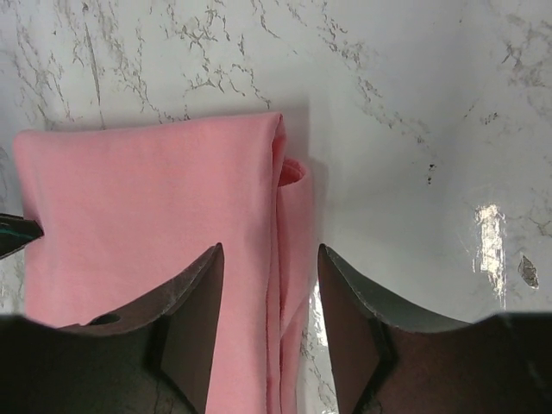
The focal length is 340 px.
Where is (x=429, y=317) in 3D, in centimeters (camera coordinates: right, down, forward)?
(3.4, 2.4, 7.4)

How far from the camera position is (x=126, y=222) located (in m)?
0.204

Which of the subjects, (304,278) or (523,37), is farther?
(304,278)

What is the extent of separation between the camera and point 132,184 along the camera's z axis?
195 mm

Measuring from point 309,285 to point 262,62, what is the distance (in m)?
0.119

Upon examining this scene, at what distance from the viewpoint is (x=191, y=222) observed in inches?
7.16

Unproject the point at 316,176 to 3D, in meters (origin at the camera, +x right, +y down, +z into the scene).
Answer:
(0.021, -0.016, 0.169)

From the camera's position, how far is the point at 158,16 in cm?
19.6

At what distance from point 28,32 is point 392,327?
0.318 m

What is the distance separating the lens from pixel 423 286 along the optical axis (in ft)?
0.508

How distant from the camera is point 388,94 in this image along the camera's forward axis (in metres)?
0.148

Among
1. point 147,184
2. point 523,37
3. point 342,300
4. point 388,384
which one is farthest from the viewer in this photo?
point 147,184

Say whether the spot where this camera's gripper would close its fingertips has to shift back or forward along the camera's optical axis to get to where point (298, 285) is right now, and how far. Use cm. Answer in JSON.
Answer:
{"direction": "forward", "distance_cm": 2.1}

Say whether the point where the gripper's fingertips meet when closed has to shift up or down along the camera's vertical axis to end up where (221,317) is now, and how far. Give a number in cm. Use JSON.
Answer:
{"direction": "down", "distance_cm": 3.7}

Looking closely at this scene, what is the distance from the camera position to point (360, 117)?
0.155 metres

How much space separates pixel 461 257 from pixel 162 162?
0.505 feet

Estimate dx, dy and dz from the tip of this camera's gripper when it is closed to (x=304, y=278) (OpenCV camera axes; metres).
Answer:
(0.017, 0.015, 0.021)

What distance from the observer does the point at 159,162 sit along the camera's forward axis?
0.602ft

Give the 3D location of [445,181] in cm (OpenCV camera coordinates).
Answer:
(7.3, -1.1, 14.4)

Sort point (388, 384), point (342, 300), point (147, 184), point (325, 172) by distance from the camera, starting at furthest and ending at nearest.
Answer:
point (147, 184) → point (325, 172) → point (342, 300) → point (388, 384)

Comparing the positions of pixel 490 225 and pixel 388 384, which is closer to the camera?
pixel 388 384

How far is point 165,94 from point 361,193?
0.430 feet

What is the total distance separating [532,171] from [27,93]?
33.4 cm

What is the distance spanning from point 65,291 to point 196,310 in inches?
7.38

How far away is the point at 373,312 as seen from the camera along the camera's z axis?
78 mm

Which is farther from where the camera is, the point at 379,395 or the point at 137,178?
the point at 137,178

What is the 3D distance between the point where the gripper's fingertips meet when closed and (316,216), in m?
0.037
